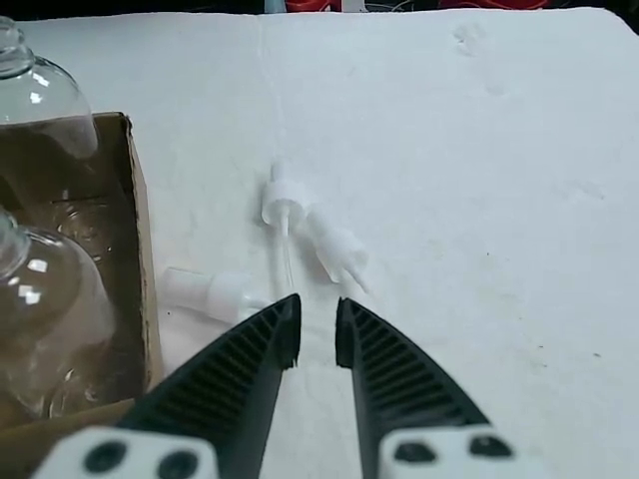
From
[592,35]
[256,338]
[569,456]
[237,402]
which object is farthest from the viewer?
[592,35]

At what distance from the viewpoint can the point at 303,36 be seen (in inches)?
15.51

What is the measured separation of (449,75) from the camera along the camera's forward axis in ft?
1.237

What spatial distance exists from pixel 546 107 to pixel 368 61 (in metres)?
0.148

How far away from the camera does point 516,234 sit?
27.6 centimetres

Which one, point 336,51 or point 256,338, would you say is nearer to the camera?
point 256,338

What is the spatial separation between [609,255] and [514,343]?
3.74 inches

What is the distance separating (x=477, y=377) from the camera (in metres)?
0.218

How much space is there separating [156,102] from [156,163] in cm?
6.3

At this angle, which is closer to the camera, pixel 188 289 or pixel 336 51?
pixel 188 289

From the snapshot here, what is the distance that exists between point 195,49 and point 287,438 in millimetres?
310

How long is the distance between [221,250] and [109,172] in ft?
0.237

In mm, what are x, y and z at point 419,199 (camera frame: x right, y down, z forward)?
(58, -26, 287)

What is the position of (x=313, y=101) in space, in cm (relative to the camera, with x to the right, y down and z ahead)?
(-1.2, -10.5, 33.9)

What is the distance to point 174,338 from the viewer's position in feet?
0.706

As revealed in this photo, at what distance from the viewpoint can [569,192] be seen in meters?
0.303

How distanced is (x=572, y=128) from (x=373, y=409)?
335 millimetres

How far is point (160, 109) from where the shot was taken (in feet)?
1.042

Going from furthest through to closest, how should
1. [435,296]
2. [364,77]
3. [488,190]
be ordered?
[364,77]
[488,190]
[435,296]

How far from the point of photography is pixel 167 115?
0.315 meters

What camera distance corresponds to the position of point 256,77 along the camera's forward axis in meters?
0.352

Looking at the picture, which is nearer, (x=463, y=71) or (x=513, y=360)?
(x=513, y=360)

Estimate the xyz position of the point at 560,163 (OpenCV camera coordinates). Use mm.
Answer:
(164, -55, 321)
